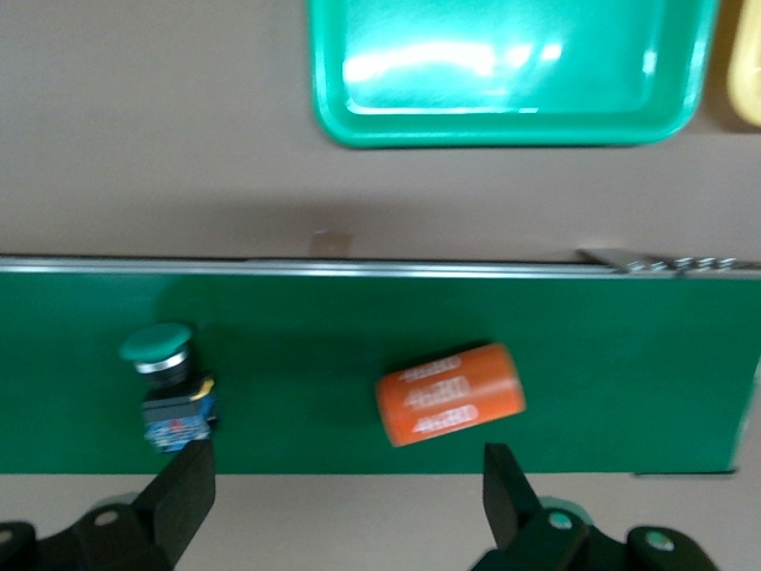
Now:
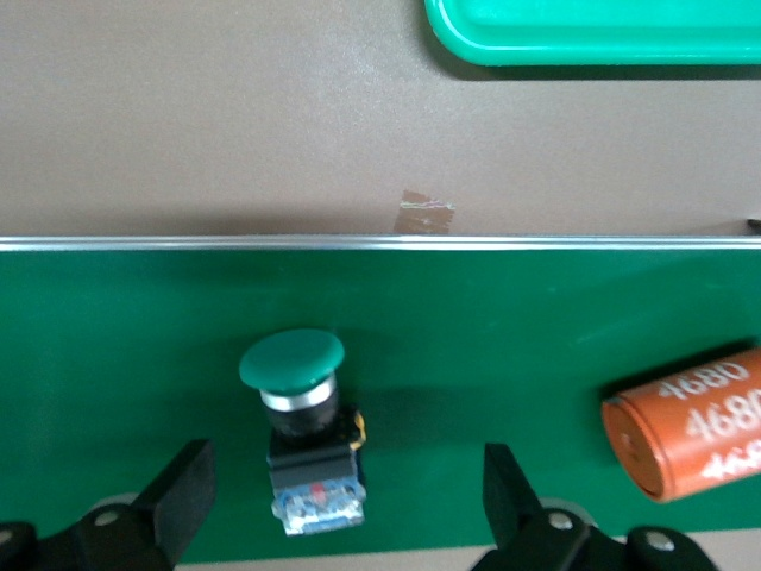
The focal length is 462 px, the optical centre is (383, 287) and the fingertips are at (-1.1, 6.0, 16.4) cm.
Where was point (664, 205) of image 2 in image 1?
[511, 237]
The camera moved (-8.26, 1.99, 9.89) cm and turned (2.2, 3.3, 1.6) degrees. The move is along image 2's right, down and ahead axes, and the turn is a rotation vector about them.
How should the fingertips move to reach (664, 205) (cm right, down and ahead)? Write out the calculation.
In image 1: (511, 237)
Lens distortion: small
Corrected for the turn = (511, 237) rotated by (-2.2, -3.3, -1.6) degrees = (481, 252)
Shift in x = 481 - 664 = -183 px
Pixels from centre = 481 - 383 = 98 px
Depth = (focal length * move right - pixels from centre * move ahead) / shift = (462 * (-8.26) - 98 * 9.89) / (-183) = (-3816.12 - 969.22) / (-183) = -4785.34 / (-183) = 26.1 cm
Right of the camera ~ 16.0 cm
Down from the camera ~ -4.7 cm
From the fingertips = (right, down, depth) - fingertips = (16.0, -4.7, 26.1) - (-1.1, 6.0, 16.4) = (17.1, -10.7, 9.7) cm
Between the fingers? no
